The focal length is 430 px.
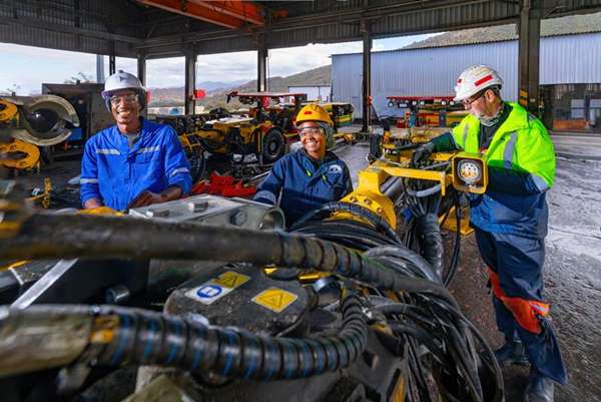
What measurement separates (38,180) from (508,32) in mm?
26551

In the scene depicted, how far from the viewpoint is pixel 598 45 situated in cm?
1889

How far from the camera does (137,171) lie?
2.37 m

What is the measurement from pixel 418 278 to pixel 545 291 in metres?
2.75

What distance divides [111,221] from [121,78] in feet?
6.42

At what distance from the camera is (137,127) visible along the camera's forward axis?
2.39 m

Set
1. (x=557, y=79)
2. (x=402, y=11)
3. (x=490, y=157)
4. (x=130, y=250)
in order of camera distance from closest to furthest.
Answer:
(x=130, y=250) → (x=490, y=157) → (x=402, y=11) → (x=557, y=79)

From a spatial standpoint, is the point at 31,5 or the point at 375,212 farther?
the point at 31,5

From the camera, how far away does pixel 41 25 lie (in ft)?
48.8

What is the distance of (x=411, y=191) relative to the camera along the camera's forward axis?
221 cm

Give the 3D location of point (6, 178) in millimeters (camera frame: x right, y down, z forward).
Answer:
(-315, -24, 458)

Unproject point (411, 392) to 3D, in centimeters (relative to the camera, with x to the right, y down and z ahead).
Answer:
(31, 53, 119)

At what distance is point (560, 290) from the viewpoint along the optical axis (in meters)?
3.24

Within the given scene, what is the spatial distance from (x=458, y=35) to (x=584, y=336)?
5019 cm

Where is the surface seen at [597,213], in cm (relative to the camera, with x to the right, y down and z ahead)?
(362, 15, 522)

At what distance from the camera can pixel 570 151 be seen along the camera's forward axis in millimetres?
10617

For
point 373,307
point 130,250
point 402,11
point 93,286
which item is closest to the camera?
point 130,250

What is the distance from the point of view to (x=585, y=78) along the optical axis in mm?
19266

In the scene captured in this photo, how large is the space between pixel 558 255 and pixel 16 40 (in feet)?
59.2

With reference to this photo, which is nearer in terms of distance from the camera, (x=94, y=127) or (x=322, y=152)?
(x=322, y=152)

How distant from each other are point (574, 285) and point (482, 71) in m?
2.04

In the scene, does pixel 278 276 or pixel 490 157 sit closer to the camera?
pixel 278 276

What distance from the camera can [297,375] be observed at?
0.61m
